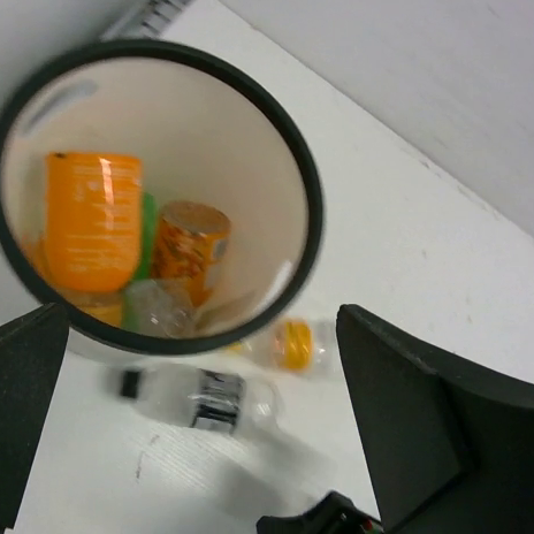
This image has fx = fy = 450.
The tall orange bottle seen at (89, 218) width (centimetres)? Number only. 5.9
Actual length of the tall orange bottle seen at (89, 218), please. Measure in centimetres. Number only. 8.7
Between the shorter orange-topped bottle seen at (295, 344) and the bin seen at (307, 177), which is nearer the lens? bin
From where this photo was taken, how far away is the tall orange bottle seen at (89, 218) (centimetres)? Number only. 27.4
